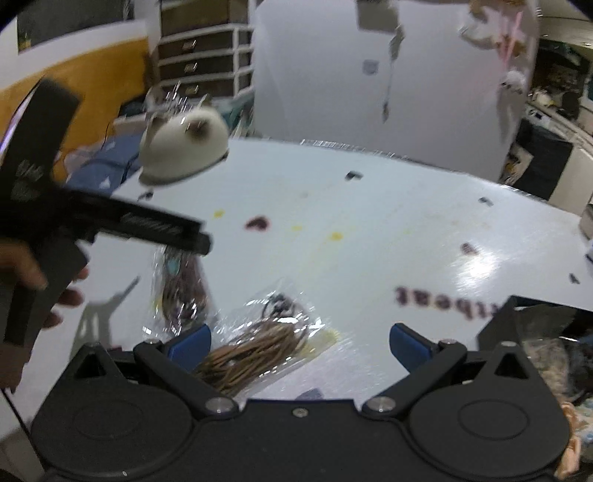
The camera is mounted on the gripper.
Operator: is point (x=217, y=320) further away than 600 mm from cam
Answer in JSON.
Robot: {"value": false}
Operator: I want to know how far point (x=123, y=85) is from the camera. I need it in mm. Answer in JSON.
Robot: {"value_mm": 847}
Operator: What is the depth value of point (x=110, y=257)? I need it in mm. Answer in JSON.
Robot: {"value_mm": 304}
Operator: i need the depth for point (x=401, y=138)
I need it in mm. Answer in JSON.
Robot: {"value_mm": 1021}
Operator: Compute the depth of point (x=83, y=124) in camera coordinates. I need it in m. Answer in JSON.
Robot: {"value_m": 0.721}
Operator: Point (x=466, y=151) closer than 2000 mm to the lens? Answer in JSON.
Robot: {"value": true}
